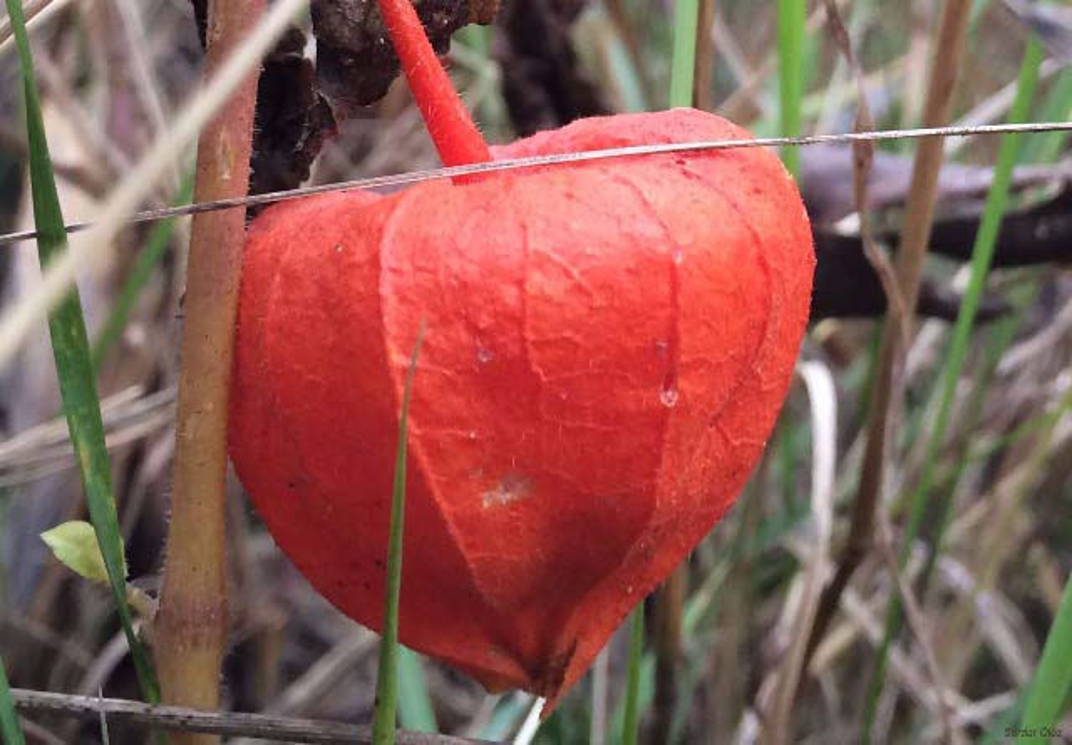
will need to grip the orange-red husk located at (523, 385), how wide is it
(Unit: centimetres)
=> 5.0 centimetres
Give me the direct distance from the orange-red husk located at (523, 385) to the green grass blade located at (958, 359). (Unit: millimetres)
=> 98 millimetres
